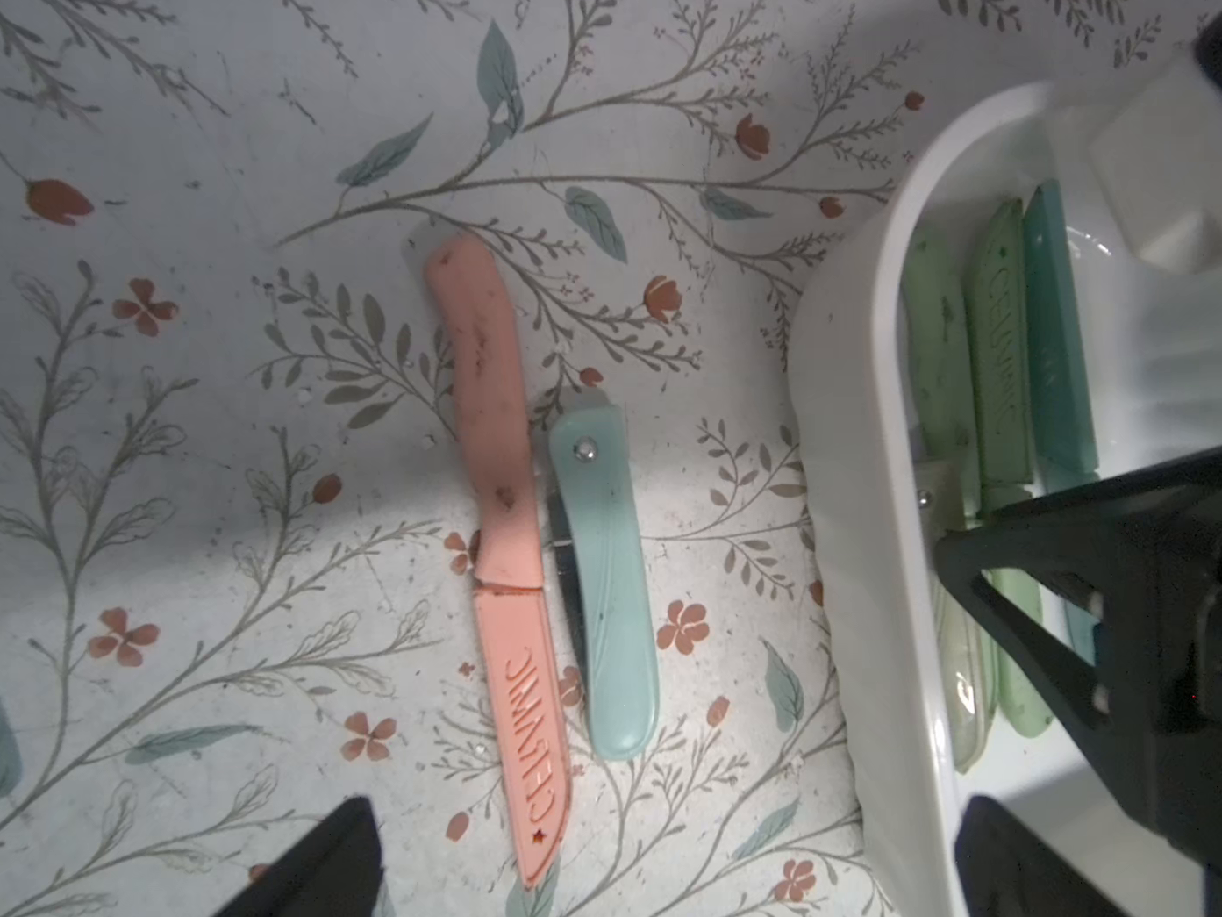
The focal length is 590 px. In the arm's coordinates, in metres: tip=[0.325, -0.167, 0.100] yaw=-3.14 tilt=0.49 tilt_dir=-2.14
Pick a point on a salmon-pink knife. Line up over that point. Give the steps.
Salmon-pink knife: at (502, 476)
Spot straight below the gripper: (592, 667)
Error right in the image: about -0.024 m
Error up in the image: about 0.051 m
Image right, in the arm's axes = (cos(yaw), sin(yaw)) = (cos(-3.14), sin(-3.14)) = (-1.000, -0.002)
Image up, in the arm's axes = (-sin(yaw), cos(yaw)) = (0.002, -1.000)
Move = error right * image right + error up * image up = -0.024 * (-1.000, -0.002) + 0.051 * (0.002, -1.000) = (0.024, -0.051) m
Goal = tip + move = (0.325, -0.167) + (0.024, -0.051) = (0.349, -0.218) m
Distance to move = sqrt(0.024^2 + (-0.051)^2) = 0.056 m
Lined up before moving (within 0.02 m)? 0.056 >= 0.02, so no
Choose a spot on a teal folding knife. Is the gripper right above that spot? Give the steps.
Teal folding knife: at (607, 584)
Spot straight below the gripper: (592, 667)
Error right in the image: about 0.004 m
Error up in the image: about 0.022 m
Image right, in the arm's axes = (cos(yaw), sin(yaw)) = (cos(-3.14), sin(-3.14)) = (-1.000, -0.002)
Image up, in the arm's axes = (-sin(yaw), cos(yaw)) = (0.002, -1.000)
Move = error right * image right + error up * image up = 0.004 * (-1.000, -0.002) + 0.022 * (0.002, -1.000) = (-0.004, -0.022) m
Goal = tip + move = (0.325, -0.167) + (-0.004, -0.022) = (0.321, -0.189) m
Distance to move = sqrt((-0.004)^2 + (-0.022)^2) = 0.022 m
Lined up (within 0.02 m)? 0.022 >= 0.02, so no
